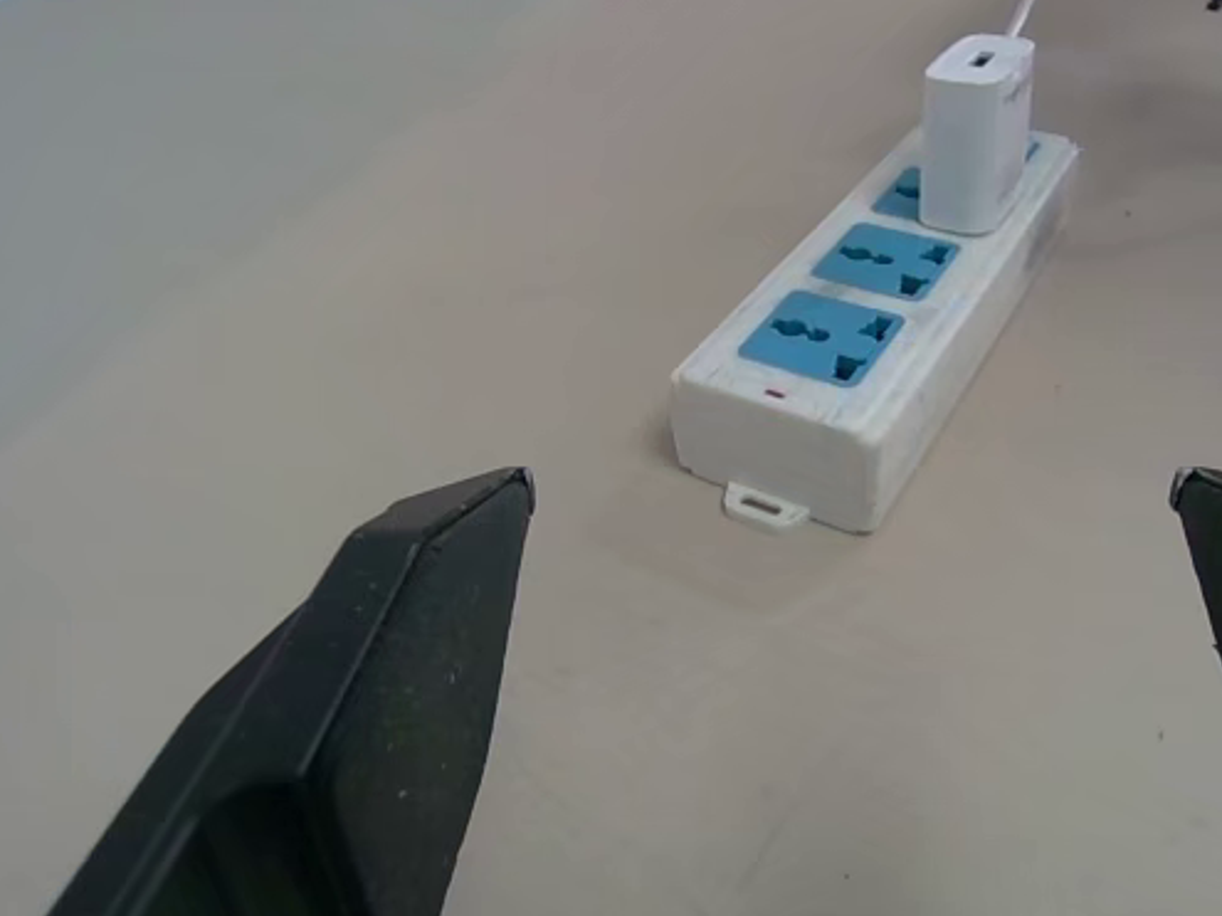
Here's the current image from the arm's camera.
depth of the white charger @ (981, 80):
258 mm
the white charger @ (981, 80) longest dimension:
57 mm
